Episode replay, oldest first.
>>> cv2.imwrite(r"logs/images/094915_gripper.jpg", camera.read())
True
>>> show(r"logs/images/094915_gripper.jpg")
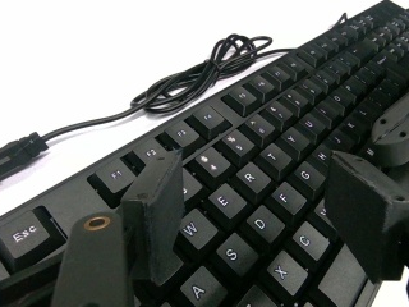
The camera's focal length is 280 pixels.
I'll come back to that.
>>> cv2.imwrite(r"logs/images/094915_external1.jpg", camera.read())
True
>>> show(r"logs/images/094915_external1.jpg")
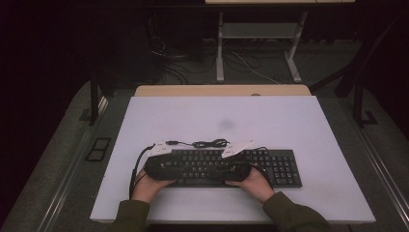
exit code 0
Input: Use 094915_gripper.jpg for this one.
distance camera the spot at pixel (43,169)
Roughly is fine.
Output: 0.15 meters
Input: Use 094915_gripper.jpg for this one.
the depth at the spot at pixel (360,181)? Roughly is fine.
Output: 0.07 meters
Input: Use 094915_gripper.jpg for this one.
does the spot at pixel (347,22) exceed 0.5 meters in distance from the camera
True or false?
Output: False
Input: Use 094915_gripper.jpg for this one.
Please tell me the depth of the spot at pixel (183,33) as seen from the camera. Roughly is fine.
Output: 0.24 meters
